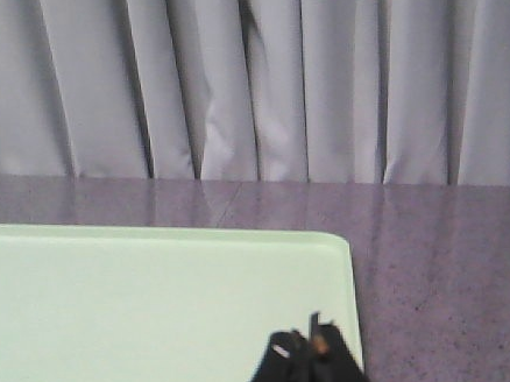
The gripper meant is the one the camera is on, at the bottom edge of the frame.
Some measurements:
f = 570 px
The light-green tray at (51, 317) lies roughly 13.8 in from the fingertips.
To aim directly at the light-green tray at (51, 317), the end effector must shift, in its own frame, down.
